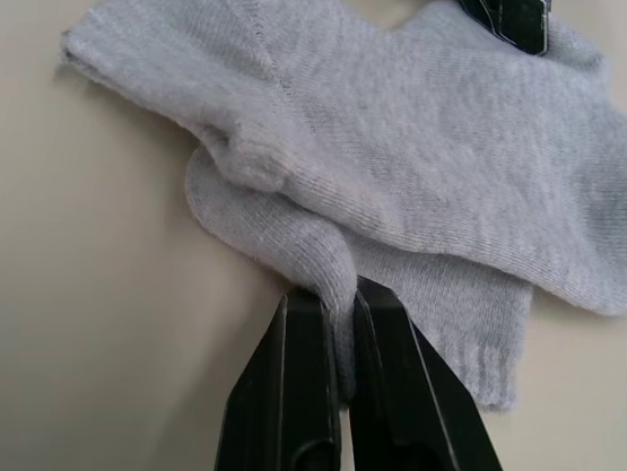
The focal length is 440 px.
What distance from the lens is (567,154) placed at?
135mm

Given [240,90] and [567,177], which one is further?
[567,177]

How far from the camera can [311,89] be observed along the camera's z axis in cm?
10.8

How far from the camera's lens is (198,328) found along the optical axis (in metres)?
0.096

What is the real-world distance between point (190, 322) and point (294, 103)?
5.5 centimetres

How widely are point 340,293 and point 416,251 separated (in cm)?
2.7

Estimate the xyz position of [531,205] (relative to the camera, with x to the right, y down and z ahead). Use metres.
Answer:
(0.059, -0.008, 0.120)

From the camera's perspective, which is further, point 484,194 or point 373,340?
point 484,194

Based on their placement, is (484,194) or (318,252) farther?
(484,194)

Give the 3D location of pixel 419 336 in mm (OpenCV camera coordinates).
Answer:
(17, 16, 71)

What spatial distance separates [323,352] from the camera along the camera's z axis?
0.066 m

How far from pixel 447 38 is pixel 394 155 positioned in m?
0.060

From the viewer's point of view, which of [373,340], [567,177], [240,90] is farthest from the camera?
[567,177]

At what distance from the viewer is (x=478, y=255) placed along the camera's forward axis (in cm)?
10.1

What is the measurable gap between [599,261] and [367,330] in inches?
3.38

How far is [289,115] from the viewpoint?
9.9 centimetres

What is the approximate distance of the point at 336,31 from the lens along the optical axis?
11.7 centimetres

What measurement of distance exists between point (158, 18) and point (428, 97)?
72 millimetres

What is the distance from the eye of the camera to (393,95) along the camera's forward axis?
0.391ft

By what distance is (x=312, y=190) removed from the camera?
0.279 ft

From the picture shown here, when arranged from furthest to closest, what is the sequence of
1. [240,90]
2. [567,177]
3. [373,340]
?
[567,177], [240,90], [373,340]

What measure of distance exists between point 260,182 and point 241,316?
33mm

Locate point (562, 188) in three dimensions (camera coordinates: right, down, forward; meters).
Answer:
(0.072, -0.014, 0.130)
